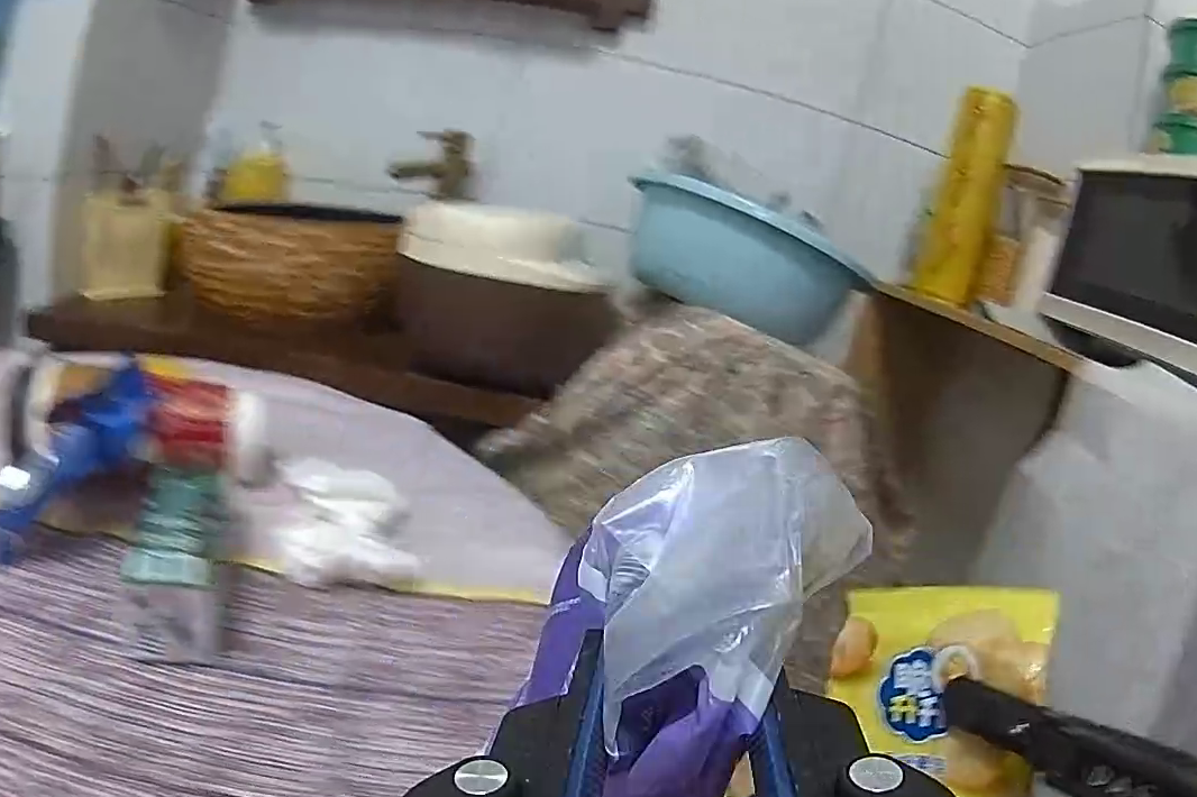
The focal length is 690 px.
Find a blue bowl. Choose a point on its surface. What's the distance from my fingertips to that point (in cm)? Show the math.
Where the fingertips would meet: pixel (678, 651), depth ≈ 13.1 cm
Blue bowl: pixel (711, 247), depth ≈ 77.3 cm
Forward = object depth − fingertip depth = 77.3 − 13.1 = 64.2 cm
Right of the fingertips ≈ 3.7 cm
Down from the fingertips ≈ -29.5 cm
Total distance = √(forward² + right² + down²) = √(64.2² + 3.7² + (-29.5)²) = 70.8 cm
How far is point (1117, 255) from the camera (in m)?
0.67
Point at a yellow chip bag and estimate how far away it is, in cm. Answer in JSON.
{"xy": [904, 642], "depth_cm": 24.6}
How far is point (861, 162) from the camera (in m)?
1.10
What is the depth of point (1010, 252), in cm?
91.4
